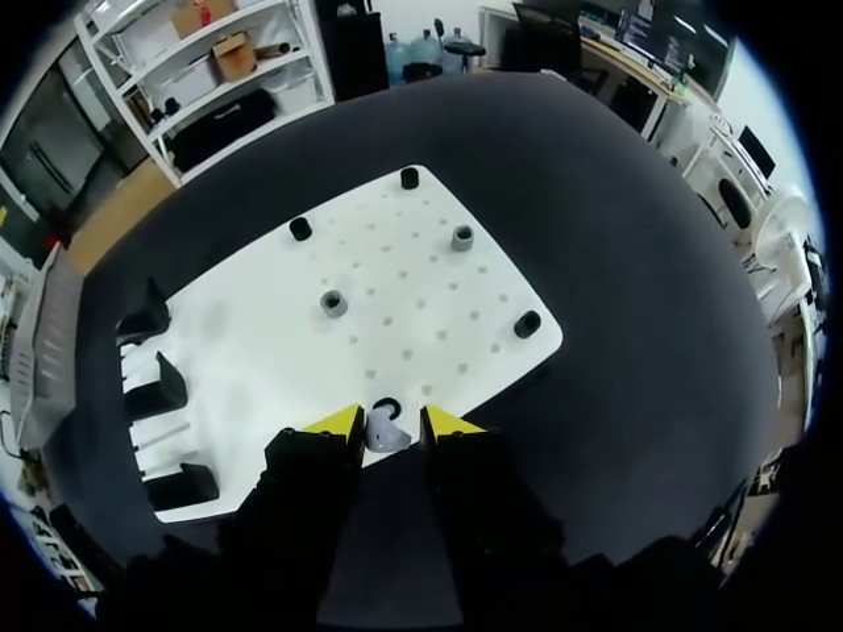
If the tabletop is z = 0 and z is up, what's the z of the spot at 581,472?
0.0 cm
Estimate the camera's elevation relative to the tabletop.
14.0 cm
